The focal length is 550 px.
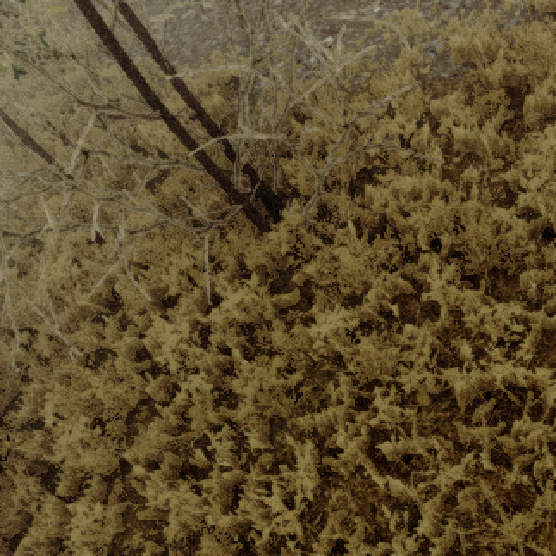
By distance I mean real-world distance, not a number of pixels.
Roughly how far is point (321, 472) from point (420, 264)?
210 centimetres

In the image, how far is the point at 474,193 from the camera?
5.21 meters

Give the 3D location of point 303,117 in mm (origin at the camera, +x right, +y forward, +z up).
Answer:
(324, 7164, 2052)

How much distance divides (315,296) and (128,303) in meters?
2.40

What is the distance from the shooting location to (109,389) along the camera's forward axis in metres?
5.52

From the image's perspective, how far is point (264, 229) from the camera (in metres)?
5.93

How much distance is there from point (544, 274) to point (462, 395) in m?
1.26

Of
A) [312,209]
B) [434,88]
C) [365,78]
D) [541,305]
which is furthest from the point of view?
[365,78]

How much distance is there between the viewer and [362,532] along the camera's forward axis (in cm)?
431

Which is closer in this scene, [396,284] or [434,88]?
[396,284]

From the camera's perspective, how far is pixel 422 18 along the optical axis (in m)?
7.16

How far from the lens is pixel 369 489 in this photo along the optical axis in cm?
453

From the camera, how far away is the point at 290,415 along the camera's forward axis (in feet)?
16.9

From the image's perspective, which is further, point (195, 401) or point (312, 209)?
point (312, 209)

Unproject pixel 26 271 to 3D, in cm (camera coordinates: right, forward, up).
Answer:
(-371, 804, 9)

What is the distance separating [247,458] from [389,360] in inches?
64.8

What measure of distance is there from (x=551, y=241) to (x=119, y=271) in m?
4.72

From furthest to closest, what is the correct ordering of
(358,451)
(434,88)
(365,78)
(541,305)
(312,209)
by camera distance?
(365,78) → (434,88) → (312,209) → (541,305) → (358,451)

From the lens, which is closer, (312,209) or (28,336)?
(312,209)

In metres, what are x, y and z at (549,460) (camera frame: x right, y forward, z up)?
(1.91, 3.89, -1.29)

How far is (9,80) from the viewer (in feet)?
34.9

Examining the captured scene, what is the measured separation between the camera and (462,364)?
15.6 ft

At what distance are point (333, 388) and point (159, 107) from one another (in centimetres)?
280
